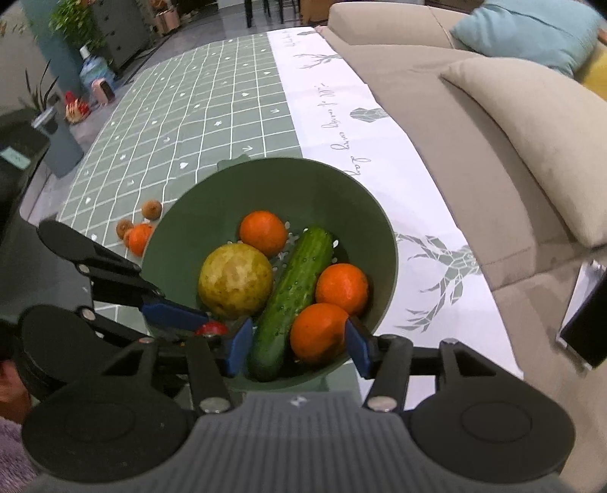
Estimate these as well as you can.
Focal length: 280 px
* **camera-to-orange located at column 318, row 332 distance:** 17.4 cm.
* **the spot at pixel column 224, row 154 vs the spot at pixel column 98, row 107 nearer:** The spot at pixel column 224, row 154.
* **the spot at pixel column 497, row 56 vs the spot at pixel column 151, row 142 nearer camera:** The spot at pixel column 151, row 142.
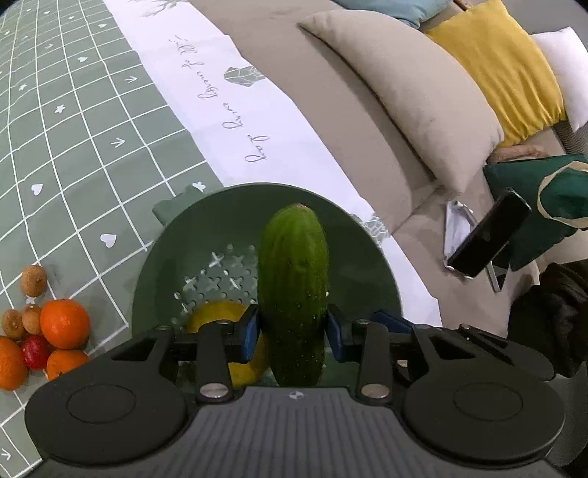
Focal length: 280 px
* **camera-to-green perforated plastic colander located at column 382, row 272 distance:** 21.8 cm.
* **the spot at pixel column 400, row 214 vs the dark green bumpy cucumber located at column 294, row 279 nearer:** The dark green bumpy cucumber located at column 294, row 279.
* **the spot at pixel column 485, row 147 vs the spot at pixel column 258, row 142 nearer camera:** The spot at pixel column 258, row 142.
